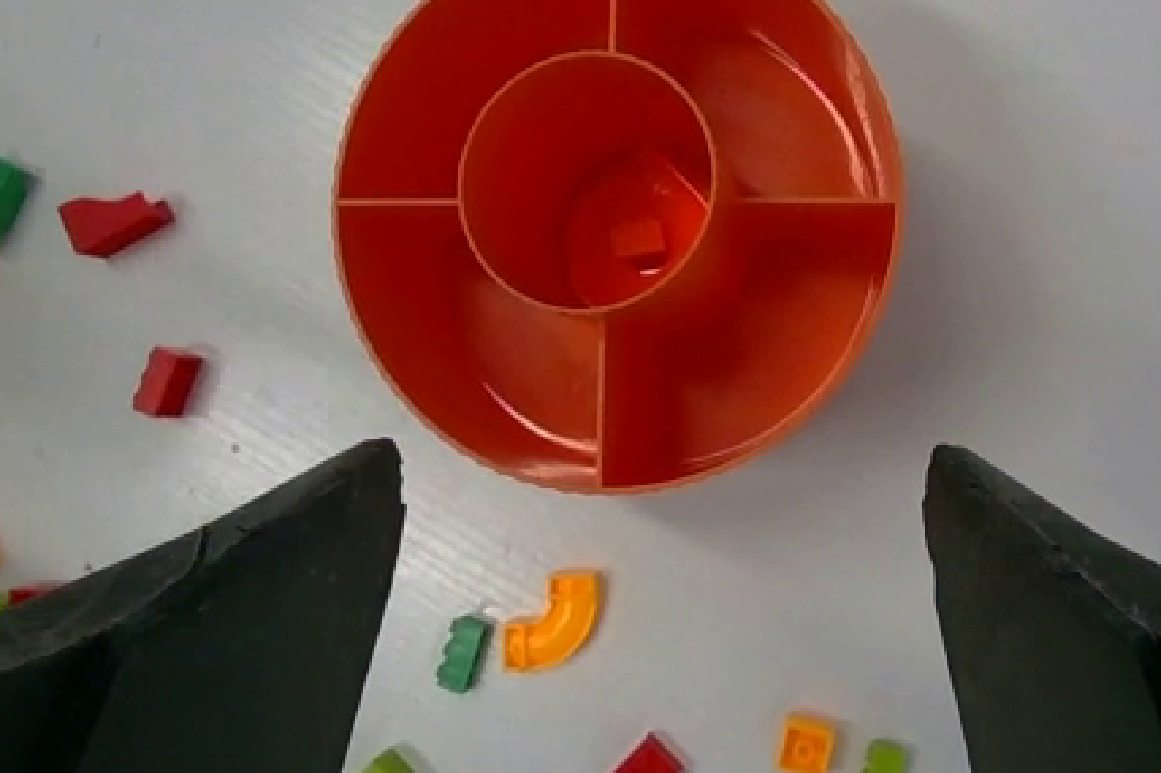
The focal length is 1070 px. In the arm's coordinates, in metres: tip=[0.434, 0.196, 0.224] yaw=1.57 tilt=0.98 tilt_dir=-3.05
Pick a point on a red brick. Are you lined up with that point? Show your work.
Red brick: at (638, 234)
Where the gripper would land if lowered vertically: (745, 455)
Error right in the picture ≈ -0.036 m
Error up in the picture ≈ 0.065 m
Picture right, in the arm's axes = (cos(yaw), sin(yaw)) = (cos(1.57), sin(1.57)) = (0.001, 1.000)
Picture up, in the arm's axes = (-sin(yaw), cos(yaw)) = (-1.000, 0.001)
Move = error right * picture right + error up * picture up = -0.036 * (0.001, 1.000) + 0.065 * (-1.000, 0.001) = (-0.065, -0.036) m
Goal = tip + move = (0.434, 0.196) + (-0.065, -0.036) = (0.369, 0.160) m
Distance to move = sqrt((-0.065)^2 + (-0.036)^2) = 0.074 m
Lined up (within 0.02 m)? 0.074 >= 0.02, so no
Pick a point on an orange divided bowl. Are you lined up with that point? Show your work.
Orange divided bowl: at (419, 302)
Where the gripper would land if lowered vertically: (745, 455)
Error right in the picture ≈ -0.095 m
Error up in the picture ≈ 0.042 m
Picture right, in the arm's axes = (cos(yaw), sin(yaw)) = (cos(1.57), sin(1.57)) = (0.001, 1.000)
Picture up, in the arm's axes = (-sin(yaw), cos(yaw)) = (-1.000, 0.001)
Move = error right * picture right + error up * picture up = -0.095 * (0.001, 1.000) + 0.042 * (-1.000, 0.001) = (-0.042, -0.095) m
Goal = tip + move = (0.434, 0.196) + (-0.042, -0.095) = (0.392, 0.101) m
Distance to move = sqrt((-0.042)^2 + (-0.095)^2) = 0.104 m
Lined up (within 0.02 m)? 0.104 >= 0.02, so no
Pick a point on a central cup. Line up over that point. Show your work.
Central cup: at (519, 158)
Where the gripper would land if lowered vertically: (745, 455)
Error right in the picture ≈ -0.058 m
Error up in the picture ≈ 0.076 m
Picture right, in the arm's axes = (cos(yaw), sin(yaw)) = (cos(1.57), sin(1.57)) = (0.001, 1.000)
Picture up, in the arm's axes = (-sin(yaw), cos(yaw)) = (-1.000, 0.001)
Move = error right * picture right + error up * picture up = -0.058 * (0.001, 1.000) + 0.076 * (-1.000, 0.001) = (-0.076, -0.058) m
Goal = tip + move = (0.434, 0.196) + (-0.076, -0.058) = (0.358, 0.138) m
Distance to move = sqrt((-0.076)^2 + (-0.058)^2) = 0.096 m
Lined up before moving (within 0.02 m)? 0.096 >= 0.02, so no
